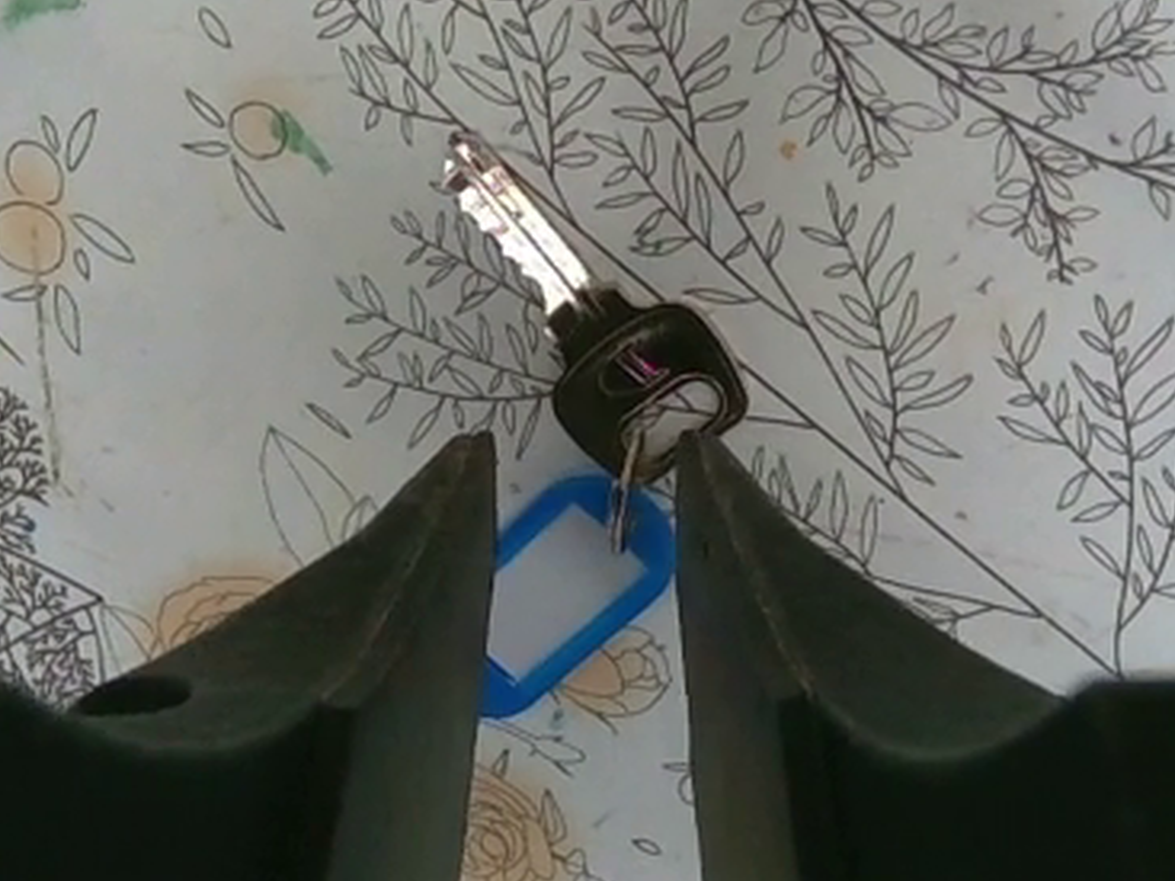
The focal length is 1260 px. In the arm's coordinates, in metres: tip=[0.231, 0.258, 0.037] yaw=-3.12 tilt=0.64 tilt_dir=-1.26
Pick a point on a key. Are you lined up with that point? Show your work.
Key: pixel (651, 379)
Going straight down, the gripper lands at: (613, 408)
Error right in the image: about 0.005 m
Error up in the image: about 0.004 m
Image right, in the arm's axes = (cos(yaw), sin(yaw)) = (cos(-3.12), sin(-3.12)) = (-1.000, -0.022)
Image up, in the arm's axes = (-sin(yaw), cos(yaw)) = (0.022, -1.000)
Move = error right * image right + error up * image up = 0.005 * (-1.000, -0.022) + 0.004 * (0.022, -1.000) = (-0.005, -0.004) m
Target = tip + move = (0.231, 0.258) + (-0.005, -0.004) = (0.226, 0.254) m
Distance to move = sqrt((-0.005)^2 + (-0.004)^2) = 0.006 m
Lined up (within 0.02 m)? 0.006 < 0.02, so yes
